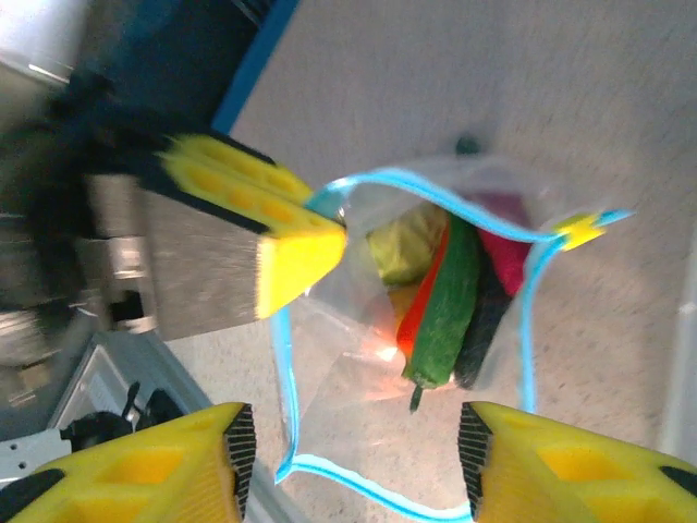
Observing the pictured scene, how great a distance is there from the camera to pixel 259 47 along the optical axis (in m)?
0.660

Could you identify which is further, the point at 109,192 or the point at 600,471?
the point at 109,192

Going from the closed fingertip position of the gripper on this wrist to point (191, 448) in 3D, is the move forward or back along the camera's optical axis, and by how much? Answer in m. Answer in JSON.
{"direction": "back", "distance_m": 0.024}

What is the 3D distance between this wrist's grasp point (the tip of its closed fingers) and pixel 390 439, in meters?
0.312

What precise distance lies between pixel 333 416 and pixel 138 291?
0.316 m

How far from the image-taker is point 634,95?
340 millimetres

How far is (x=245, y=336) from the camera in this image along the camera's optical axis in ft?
1.675

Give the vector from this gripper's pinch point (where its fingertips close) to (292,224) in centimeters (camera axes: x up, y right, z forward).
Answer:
(4.8, -2.0, 4.2)

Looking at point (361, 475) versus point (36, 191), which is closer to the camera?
point (36, 191)

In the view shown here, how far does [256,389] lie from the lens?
1.575 ft

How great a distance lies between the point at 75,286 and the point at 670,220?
1.191 ft

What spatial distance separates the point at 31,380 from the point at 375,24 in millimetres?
543

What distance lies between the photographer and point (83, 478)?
0.200 feet

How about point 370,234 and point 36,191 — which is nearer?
point 36,191

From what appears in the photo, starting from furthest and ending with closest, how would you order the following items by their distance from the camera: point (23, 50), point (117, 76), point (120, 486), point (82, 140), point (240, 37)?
point (240, 37) → point (117, 76) → point (82, 140) → point (23, 50) → point (120, 486)

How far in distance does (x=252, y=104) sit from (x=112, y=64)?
18.6cm

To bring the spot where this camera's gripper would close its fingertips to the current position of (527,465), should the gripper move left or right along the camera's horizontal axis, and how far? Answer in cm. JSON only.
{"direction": "right", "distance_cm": 2.5}

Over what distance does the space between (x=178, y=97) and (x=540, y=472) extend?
2.315 feet

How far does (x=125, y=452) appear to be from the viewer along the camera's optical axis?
0.069 metres

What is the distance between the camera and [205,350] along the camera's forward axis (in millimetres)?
544

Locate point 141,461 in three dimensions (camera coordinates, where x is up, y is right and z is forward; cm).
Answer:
(-3.3, -3.5, 7.1)

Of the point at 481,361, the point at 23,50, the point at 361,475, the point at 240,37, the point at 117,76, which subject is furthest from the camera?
the point at 240,37

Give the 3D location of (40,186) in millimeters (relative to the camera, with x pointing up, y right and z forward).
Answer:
(18, -72, 99)

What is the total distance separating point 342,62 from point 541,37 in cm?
24.3

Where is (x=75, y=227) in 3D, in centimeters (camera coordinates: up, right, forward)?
(1.1, -7.5, 11.5)

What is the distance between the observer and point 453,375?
0.909 feet

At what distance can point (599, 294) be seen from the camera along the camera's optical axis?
31.8 cm
